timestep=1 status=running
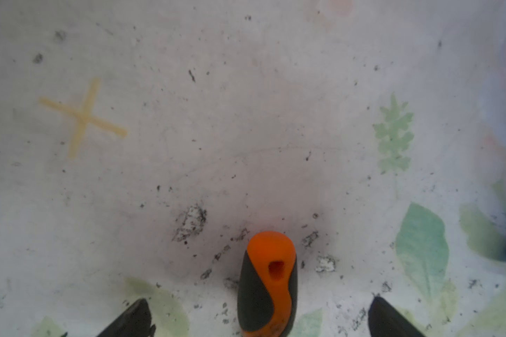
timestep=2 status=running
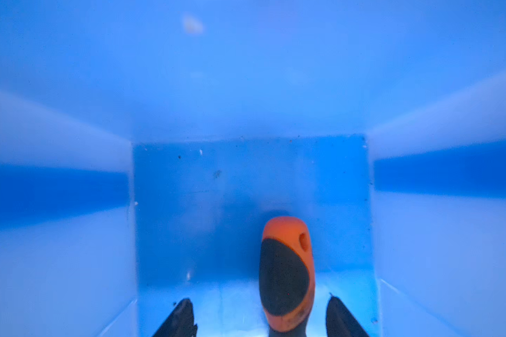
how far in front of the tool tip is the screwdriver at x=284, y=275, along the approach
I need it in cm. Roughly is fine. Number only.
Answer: 1
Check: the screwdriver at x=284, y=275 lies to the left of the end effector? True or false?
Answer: False.
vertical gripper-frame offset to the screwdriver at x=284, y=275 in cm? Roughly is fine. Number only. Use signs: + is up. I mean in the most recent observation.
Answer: 1
